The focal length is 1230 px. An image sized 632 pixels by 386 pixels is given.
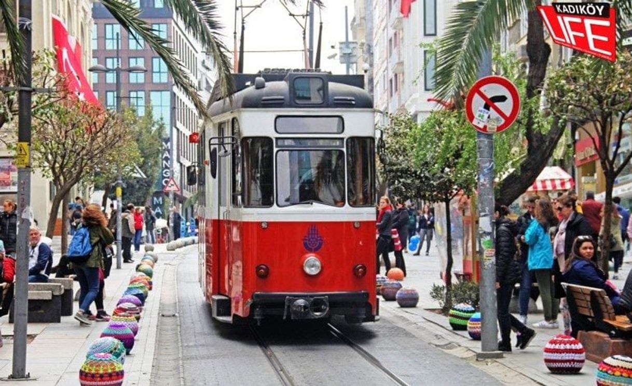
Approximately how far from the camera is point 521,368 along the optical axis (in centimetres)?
1272

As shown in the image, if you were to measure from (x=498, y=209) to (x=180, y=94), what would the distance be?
4140 mm

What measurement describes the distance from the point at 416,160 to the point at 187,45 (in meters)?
5.90

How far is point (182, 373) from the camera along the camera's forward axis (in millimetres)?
13023

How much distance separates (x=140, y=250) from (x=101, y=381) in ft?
129

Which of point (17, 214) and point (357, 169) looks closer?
point (17, 214)

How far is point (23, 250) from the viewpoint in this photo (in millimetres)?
11906

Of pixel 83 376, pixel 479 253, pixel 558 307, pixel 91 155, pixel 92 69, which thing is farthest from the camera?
pixel 92 69

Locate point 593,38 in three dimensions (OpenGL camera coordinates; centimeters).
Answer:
(289, 161, -1280)

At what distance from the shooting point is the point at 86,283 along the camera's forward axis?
58.1 feet

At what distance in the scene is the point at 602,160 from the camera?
56.9 ft

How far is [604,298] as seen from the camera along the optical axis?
1258 centimetres

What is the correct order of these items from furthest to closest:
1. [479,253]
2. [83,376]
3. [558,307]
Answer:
[558,307] → [479,253] → [83,376]

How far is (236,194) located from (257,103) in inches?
47.3

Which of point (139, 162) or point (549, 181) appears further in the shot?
point (139, 162)

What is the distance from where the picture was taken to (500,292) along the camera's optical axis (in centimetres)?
1399

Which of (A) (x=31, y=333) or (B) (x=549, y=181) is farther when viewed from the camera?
(B) (x=549, y=181)

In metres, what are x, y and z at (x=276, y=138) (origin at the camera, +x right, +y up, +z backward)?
(-0.50, 0.68, -15.38)

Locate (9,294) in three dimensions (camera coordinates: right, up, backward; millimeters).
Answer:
(-3856, -1280, -15477)

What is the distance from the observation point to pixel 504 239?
13938mm

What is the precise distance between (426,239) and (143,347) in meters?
28.3

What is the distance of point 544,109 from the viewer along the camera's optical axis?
18484 mm

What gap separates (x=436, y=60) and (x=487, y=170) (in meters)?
1.56
